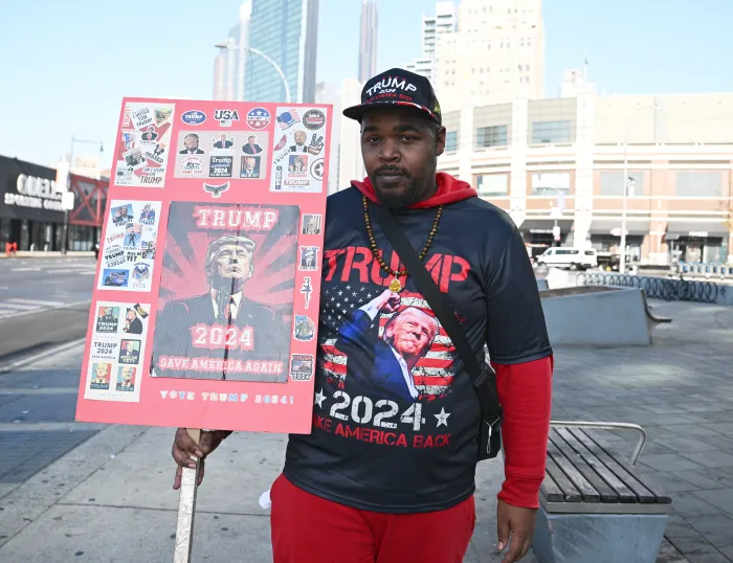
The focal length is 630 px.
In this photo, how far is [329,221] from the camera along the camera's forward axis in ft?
6.54

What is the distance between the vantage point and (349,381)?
181 centimetres

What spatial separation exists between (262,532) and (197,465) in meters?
2.02

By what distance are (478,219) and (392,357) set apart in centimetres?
50

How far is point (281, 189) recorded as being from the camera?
194 cm

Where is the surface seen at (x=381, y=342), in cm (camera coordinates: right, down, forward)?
(4, 18, 179)

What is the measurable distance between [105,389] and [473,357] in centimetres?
109

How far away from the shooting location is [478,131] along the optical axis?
192 ft

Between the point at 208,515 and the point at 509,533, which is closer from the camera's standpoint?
the point at 509,533

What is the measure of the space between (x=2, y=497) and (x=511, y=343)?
3.68 m

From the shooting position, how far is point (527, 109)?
5550 centimetres

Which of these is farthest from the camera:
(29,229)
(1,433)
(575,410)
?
(29,229)

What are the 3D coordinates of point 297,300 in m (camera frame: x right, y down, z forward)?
(-0.21, 0.06, 1.87)

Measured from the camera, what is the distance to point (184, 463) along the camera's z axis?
1.86 metres

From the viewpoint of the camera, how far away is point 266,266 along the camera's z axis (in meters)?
1.91

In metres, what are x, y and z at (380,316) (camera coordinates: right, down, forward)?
(0.04, 0.10, 1.81)

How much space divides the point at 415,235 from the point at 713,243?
186 feet

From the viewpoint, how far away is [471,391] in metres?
1.85

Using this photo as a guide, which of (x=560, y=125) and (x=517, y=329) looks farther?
(x=560, y=125)

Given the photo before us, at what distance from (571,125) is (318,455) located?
186ft

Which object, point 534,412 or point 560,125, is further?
point 560,125

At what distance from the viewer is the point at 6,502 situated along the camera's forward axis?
12.8ft

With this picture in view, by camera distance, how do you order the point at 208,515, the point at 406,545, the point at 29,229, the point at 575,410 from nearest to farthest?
the point at 406,545 → the point at 208,515 → the point at 575,410 → the point at 29,229
